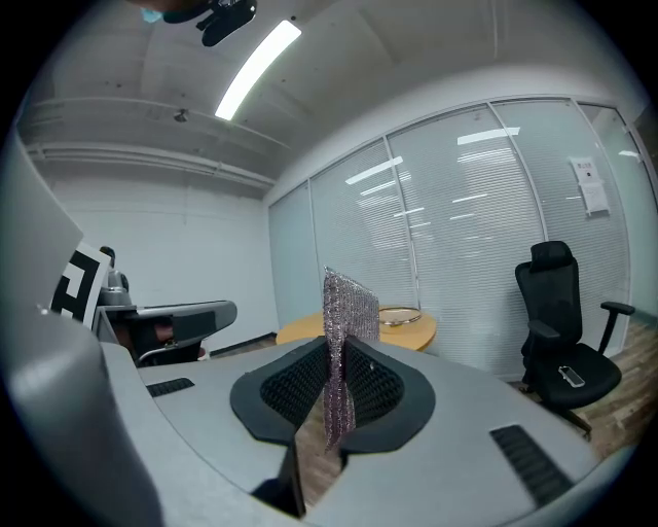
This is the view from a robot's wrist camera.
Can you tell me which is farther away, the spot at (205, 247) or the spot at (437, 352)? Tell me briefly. The spot at (205, 247), it's more distant.
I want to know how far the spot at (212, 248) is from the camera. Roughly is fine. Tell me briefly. It's about 6 feet away.
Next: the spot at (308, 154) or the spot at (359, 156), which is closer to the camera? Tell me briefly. The spot at (359, 156) is closer.
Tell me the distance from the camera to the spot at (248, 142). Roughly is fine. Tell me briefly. Depth: 6 feet.
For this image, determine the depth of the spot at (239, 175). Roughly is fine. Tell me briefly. It's roughly 6 feet from the lens.
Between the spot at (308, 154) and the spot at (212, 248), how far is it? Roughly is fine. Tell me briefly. Estimated: 6 feet.
